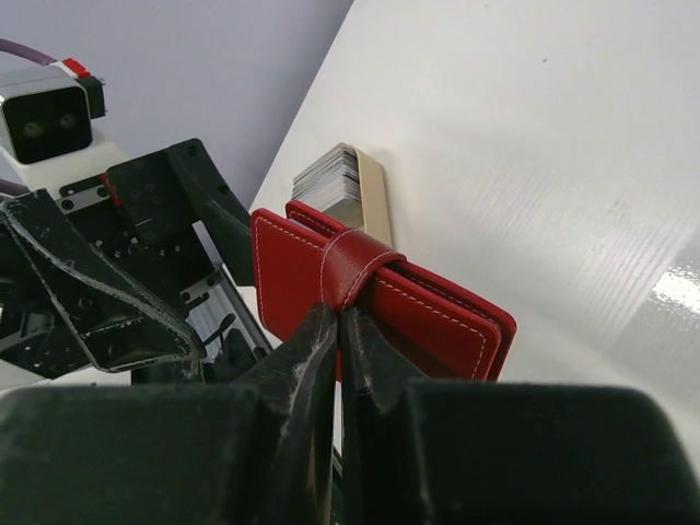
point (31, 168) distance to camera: 21.8 centimeters.
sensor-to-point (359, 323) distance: 11.6 centimeters.
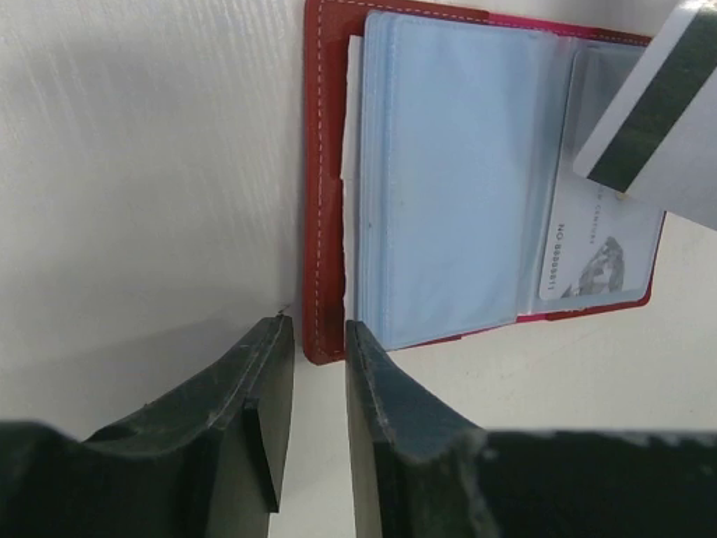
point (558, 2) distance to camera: 18.2 centimeters.
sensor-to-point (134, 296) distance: 14.2 centimeters.
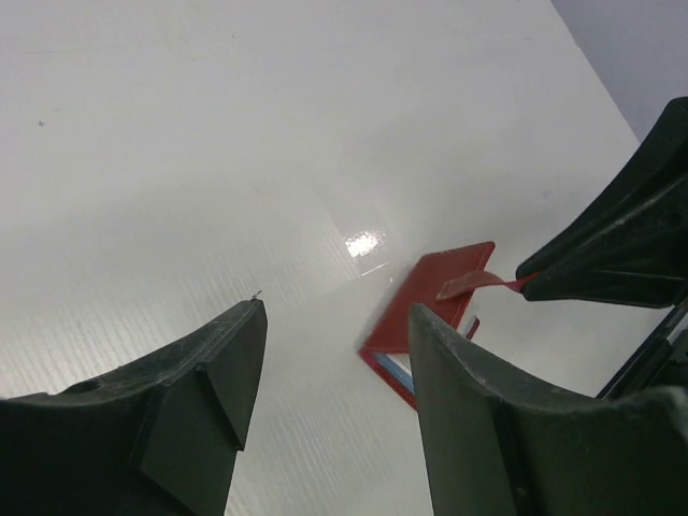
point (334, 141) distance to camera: 37.8 centimeters.
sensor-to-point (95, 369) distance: 25.1 centimeters.
